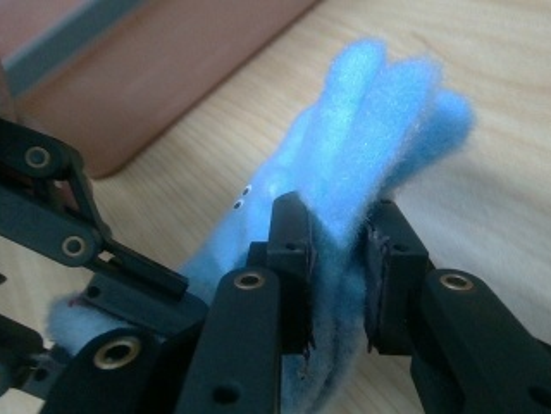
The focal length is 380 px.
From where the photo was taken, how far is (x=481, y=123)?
17.2cm

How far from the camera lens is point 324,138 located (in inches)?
3.67

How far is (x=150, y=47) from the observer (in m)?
0.221

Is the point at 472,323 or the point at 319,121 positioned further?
the point at 319,121

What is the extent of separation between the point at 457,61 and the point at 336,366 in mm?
178

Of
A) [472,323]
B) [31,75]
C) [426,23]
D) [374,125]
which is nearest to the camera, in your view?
[472,323]

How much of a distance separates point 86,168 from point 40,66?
0.069 metres

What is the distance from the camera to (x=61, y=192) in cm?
9.6

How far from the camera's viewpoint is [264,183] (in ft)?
0.332

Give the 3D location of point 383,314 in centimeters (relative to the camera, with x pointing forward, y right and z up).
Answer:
(7.6, 2.2, -2.2)

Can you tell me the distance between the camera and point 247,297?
6.5 centimetres

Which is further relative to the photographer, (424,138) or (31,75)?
(31,75)

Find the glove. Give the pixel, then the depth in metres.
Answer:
(360,112), 0.088 metres

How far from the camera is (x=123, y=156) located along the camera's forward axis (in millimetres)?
252

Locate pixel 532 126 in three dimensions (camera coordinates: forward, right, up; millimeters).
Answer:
(161, 115, 36)

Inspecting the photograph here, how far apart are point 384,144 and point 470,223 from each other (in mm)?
92

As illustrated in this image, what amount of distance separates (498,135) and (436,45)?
0.075 m

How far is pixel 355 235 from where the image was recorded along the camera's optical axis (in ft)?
0.281
